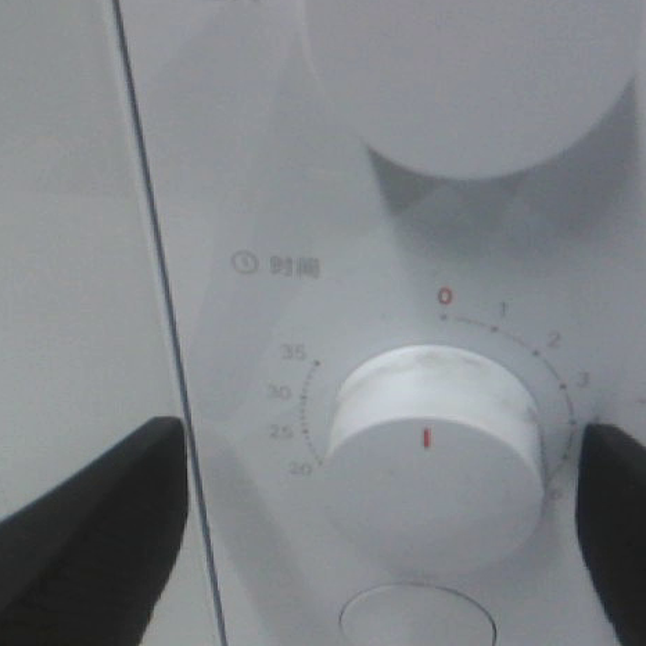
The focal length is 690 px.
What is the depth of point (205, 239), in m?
0.104
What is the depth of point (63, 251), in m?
0.106
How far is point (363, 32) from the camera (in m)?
0.071
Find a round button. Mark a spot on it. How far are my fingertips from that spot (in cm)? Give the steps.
Where the fingertips would meet: pixel (392, 470), depth ≈ 12.0 cm
Round button: pixel (419, 621), depth ≈ 15.3 cm
Forward = object depth - fingertip depth = 15.3 - 12.0 = 3.3 cm
Right of the fingertips ≈ 0.6 cm
Down from the fingertips ≈ 4.1 cm
Total distance = sqrt(forward^2 + right^2 + down^2) = sqrt(3.3^2 + 0.6^2 + 4.1^2) = 5.3 cm
